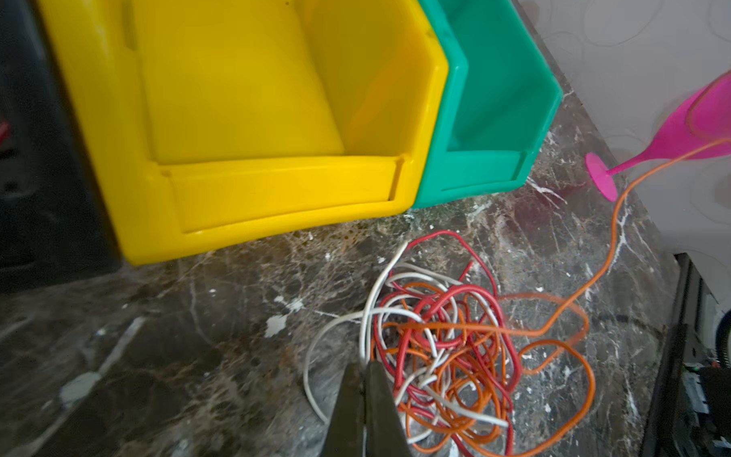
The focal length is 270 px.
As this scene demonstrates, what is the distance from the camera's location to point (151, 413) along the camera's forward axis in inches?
3.71

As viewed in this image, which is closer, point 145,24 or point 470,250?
point 145,24

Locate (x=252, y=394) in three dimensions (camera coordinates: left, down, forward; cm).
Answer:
(4.6, 6.3, 11.0)

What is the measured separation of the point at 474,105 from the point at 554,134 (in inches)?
8.72

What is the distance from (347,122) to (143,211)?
0.388ft

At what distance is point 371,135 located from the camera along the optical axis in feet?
0.489

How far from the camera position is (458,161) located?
15.4 centimetres

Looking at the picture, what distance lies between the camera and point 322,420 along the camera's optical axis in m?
0.120

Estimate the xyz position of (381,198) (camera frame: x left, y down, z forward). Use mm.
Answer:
(-8, -14, 133)

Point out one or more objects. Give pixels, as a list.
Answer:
- white cable (365, 315)

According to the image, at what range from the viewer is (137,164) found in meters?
0.070

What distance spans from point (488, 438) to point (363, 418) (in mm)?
92

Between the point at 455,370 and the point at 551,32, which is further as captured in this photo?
the point at 551,32

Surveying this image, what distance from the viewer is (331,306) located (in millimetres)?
138

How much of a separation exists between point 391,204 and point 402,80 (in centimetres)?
5.4

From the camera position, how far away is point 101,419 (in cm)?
8.8

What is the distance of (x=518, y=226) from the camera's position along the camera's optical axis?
9.80 inches

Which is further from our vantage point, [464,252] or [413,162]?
[464,252]
